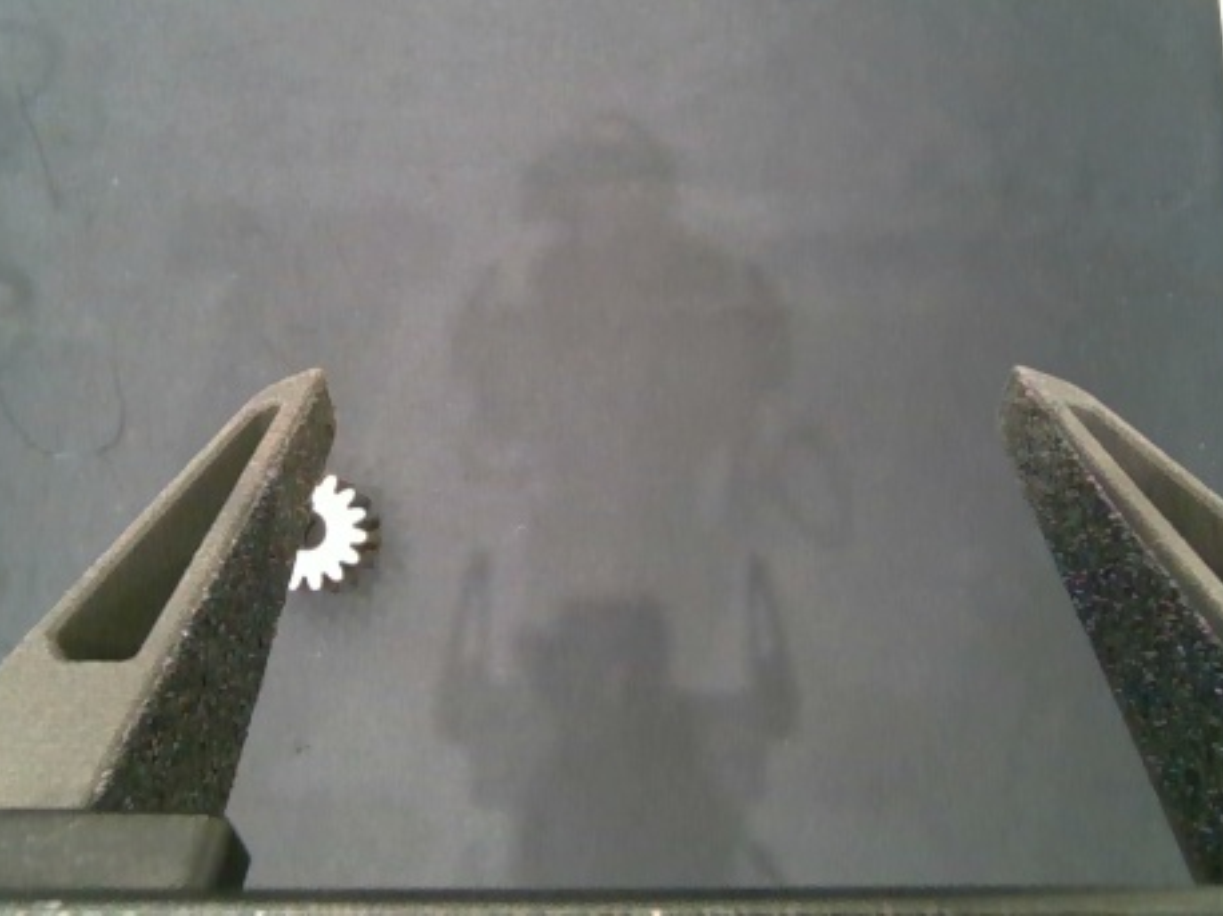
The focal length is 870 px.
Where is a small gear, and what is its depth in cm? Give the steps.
Position in the image: (340, 546)
Edges: (327, 587), (353, 489)
Size in pixels = sqrt((353 - 327)**2 + (587 - 489)**2) = 101 px
Physical size ~ 3.6 cm
Distance from the camera = focal length * physical size / size in pixels = 870 * 3.6 / 101 = 31.0 cm
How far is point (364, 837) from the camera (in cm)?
31.6
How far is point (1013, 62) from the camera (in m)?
0.37
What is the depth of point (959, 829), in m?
0.32
